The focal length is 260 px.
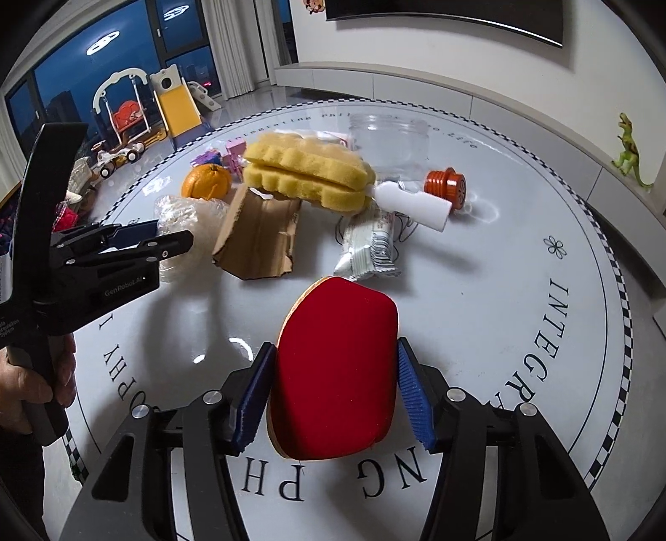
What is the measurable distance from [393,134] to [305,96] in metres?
2.555

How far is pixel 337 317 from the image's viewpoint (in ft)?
0.362

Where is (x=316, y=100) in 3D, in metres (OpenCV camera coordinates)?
(-0.150, -1.556, 1.990)

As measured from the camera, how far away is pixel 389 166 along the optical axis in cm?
22.9

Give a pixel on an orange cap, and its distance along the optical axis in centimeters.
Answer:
(446, 185), 20.2 centimeters

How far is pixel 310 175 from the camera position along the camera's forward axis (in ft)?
0.594

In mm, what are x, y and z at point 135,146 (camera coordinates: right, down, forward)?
(-1966, -1266, 1799)

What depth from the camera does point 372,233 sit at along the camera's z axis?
0.177 metres

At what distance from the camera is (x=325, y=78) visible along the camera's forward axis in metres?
1.514

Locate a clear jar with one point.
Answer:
(391,141)

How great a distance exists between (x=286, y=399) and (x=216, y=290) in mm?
131

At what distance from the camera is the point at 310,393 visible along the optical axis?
95 millimetres

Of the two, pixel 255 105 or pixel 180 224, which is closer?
pixel 180 224

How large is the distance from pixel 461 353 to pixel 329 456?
10.5 cm

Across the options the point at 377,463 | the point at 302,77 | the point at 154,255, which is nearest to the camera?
the point at 377,463

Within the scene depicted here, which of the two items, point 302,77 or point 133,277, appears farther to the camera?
point 302,77

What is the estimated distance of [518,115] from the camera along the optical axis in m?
0.712

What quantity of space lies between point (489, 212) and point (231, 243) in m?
0.249

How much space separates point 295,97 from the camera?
2.186 meters
